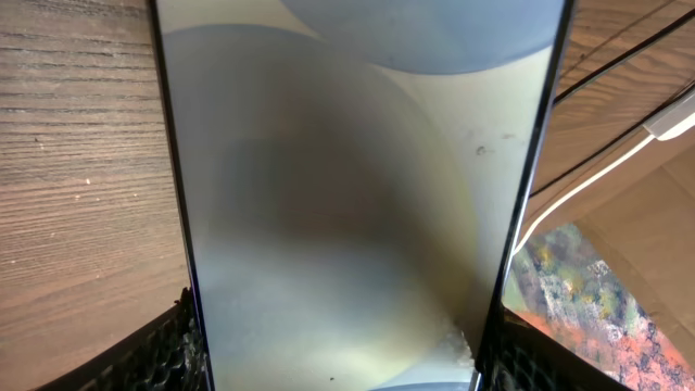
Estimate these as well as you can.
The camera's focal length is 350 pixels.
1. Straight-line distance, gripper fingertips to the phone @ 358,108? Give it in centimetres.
about 5.8cm
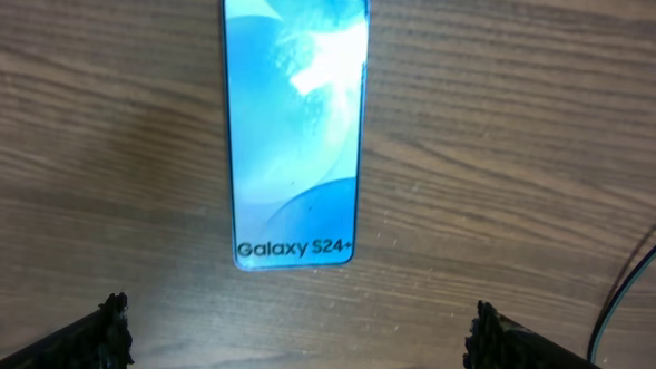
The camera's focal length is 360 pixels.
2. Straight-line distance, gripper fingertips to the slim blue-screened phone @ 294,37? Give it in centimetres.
about 14.8cm
